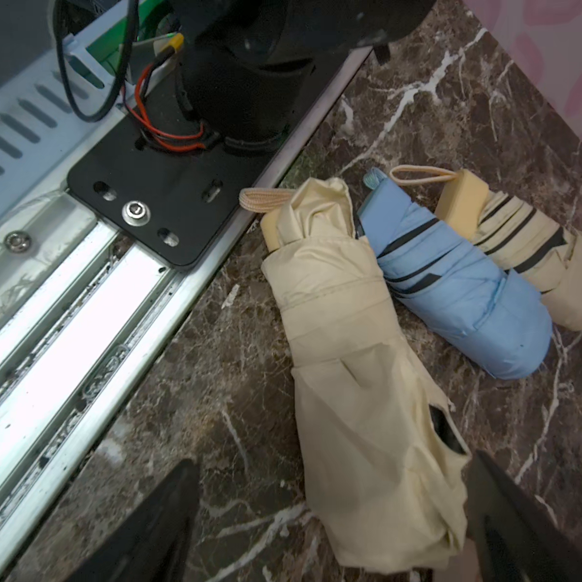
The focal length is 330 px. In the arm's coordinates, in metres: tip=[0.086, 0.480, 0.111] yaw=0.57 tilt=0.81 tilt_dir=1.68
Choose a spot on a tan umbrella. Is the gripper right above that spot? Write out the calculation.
Tan umbrella: at (347, 360)
Where the gripper would land: (252, 431)
Gap right in the image ~ 0.031 m
Gap up in the image ~ 0.035 m
Image right, in the arm's axes = (cos(yaw), sin(yaw)) = (cos(0.57), sin(0.57)) = (0.842, 0.540)
Image up, in the arm's axes = (-sin(yaw), cos(yaw)) = (-0.540, 0.842)
Move = gap right * image right + gap up * image up = 0.031 * (0.842, 0.540) + 0.035 * (-0.540, 0.842) = (0.007, 0.046) m
New position = tip + move = (0.086, 0.480) + (0.007, 0.046) = (0.093, 0.526) m
Distance to move = sqrt(0.007**2 + 0.046**2) = 0.047 m
Lined up (within 0.02 m)? 0.047 >= 0.02, so no
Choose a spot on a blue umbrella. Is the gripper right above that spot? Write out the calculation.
Blue umbrella: at (477, 304)
Where the gripper would land: (252, 431)
Gap right in the image ~ 0.131 m
Gap up in the image ~ 0.071 m
Image right, in the arm's axes = (cos(yaw), sin(yaw)) = (cos(0.57), sin(0.57)) = (0.842, 0.540)
Image up, in the arm's axes = (-sin(yaw), cos(yaw)) = (-0.540, 0.842)
Move = gap right * image right + gap up * image up = 0.131 * (0.842, 0.540) + 0.071 * (-0.540, 0.842) = (0.072, 0.131) m
New position = tip + move = (0.086, 0.480) + (0.072, 0.131) = (0.158, 0.611) m
Distance to move = sqrt(0.072**2 + 0.131**2) = 0.149 m
Lined up (within 0.02 m)? 0.149 >= 0.02, so no
